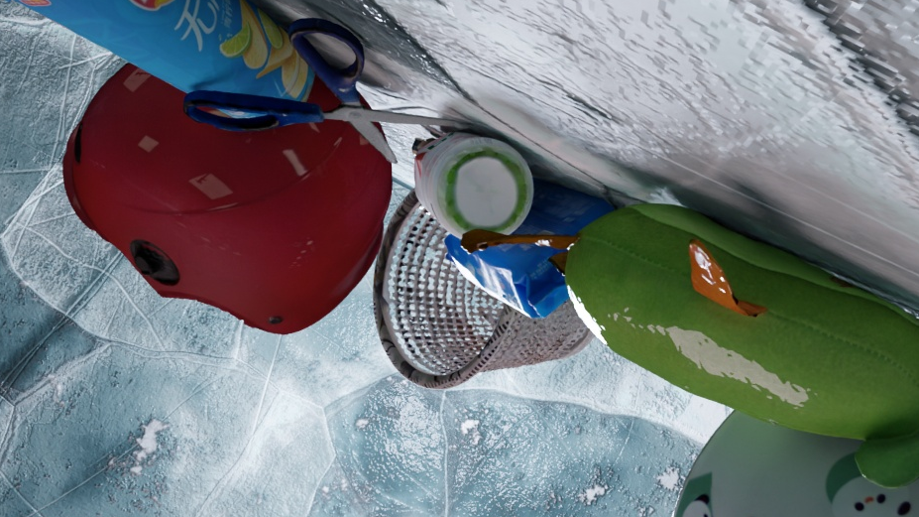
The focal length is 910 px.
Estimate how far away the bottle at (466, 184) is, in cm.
66.1
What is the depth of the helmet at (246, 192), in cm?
66.5
